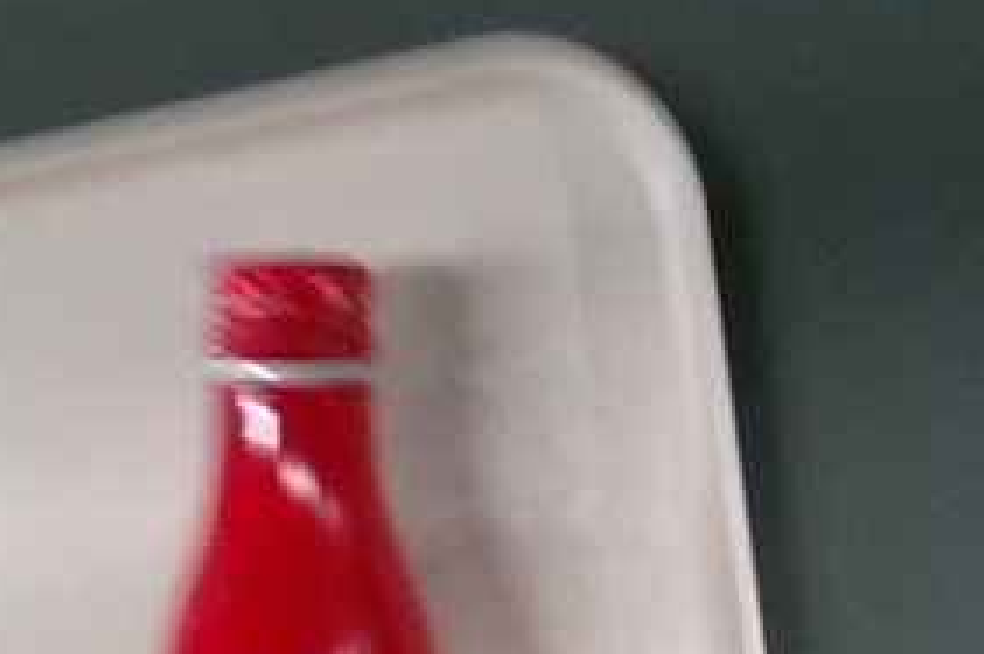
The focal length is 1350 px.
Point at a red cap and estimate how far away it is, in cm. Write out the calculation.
Position in the image: (271, 306)
Opposite edges: (211, 307), (365, 307)
Span in the image = 365 - 211 = 154 px
Physical span ≈ 2.8 cm
Depth = focal length · physical span / span in the image = 1350 · 2.8 / 154 = 24.5 cm
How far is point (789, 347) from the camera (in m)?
0.253
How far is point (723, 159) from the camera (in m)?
0.254
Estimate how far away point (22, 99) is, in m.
0.292
